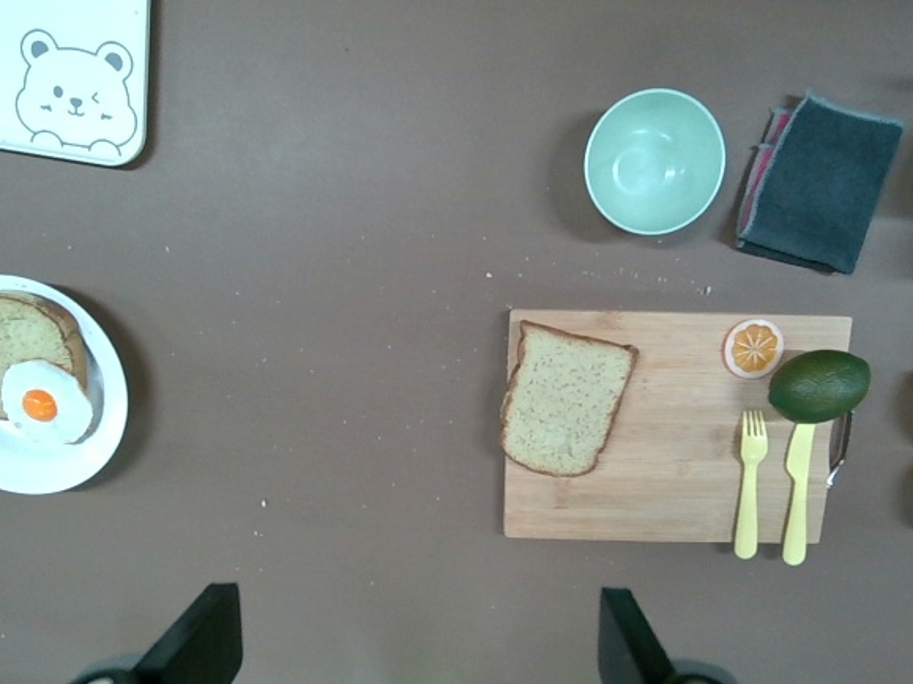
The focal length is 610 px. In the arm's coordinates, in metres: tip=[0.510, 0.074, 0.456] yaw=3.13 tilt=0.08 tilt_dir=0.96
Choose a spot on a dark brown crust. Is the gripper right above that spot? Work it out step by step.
Dark brown crust: at (522, 323)
Where the gripper would land: (471, 355)
Offset right in the image ≈ 0.050 m
Offset up in the image ≈ 0.034 m
Image right, in the arm's axes = (cos(yaw), sin(yaw)) = (cos(3.13), sin(3.13)) = (-1.000, 0.012)
Image up, in the arm's axes = (-sin(yaw), cos(yaw)) = (-0.012, -1.000)
Move = offset right × image right + offset up × image up = 0.050 × (-1.000, 0.012) + 0.034 × (-0.012, -1.000) = (-0.050, -0.033) m
New position = tip + move = (0.510, 0.074) + (-0.050, -0.033) = (0.460, 0.041) m
Distance to move = √((-0.050)² + (-0.033)²) = 0.060 m
Lined up (within 0.02 m)? 0.060 ≥ 0.02, so no
